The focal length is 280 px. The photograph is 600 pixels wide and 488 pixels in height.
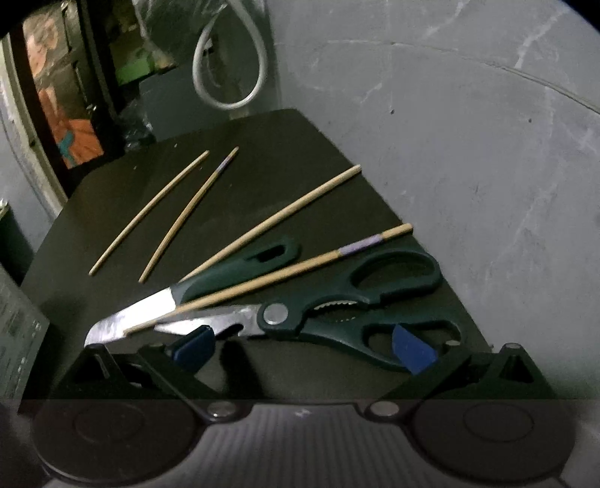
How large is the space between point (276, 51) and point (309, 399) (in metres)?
0.719

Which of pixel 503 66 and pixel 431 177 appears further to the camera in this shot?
pixel 431 177

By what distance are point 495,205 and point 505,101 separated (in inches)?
2.19

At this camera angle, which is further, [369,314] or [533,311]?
[369,314]

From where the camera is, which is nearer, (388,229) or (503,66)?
(503,66)

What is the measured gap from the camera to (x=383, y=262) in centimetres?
20.0

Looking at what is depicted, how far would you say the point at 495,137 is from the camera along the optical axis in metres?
0.103

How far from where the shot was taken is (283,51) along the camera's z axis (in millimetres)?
468

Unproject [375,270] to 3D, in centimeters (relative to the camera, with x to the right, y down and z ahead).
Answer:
(5.2, 0.7, 19.8)

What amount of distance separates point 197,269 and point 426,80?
220 millimetres

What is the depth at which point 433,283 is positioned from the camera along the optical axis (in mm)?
177

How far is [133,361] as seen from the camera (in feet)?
0.274

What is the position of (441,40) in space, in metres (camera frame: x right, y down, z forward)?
(0.077, -0.124, 0.104)

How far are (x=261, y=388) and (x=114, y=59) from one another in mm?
2241

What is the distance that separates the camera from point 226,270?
0.202 meters

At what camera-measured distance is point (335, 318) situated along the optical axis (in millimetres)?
170

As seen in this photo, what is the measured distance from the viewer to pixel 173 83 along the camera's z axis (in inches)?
34.23

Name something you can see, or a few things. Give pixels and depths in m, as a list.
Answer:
- dark table (262, 158): 0.351 m
- grey wall (450, 112): 0.128 m
- green-handled knife (195, 289): 0.195 m
